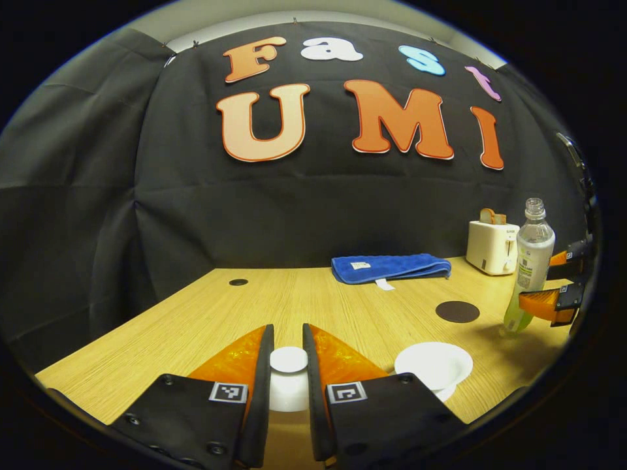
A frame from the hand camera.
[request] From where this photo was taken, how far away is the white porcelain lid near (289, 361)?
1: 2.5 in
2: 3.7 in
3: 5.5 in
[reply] 2
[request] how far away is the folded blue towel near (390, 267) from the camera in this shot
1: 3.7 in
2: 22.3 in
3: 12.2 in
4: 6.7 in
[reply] 2
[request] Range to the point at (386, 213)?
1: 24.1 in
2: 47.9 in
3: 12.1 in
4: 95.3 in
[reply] 1
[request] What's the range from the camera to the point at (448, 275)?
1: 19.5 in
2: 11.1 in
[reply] 1
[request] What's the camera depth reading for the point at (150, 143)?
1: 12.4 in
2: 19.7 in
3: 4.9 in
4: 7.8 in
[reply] 2
